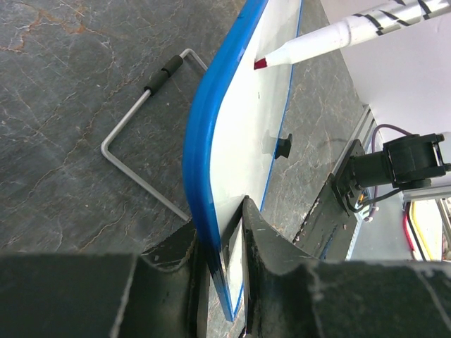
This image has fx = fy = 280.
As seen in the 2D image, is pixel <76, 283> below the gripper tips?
Yes.
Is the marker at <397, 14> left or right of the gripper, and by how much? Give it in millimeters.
Close to 59 millimeters to the right.
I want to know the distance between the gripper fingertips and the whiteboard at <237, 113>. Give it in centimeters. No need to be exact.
roughly 7 centimeters
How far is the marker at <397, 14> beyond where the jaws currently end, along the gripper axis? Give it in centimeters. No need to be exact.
2 centimeters from the fingertips.
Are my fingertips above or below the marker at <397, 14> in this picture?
In the picture, the fingertips are below the marker at <397, 14>.
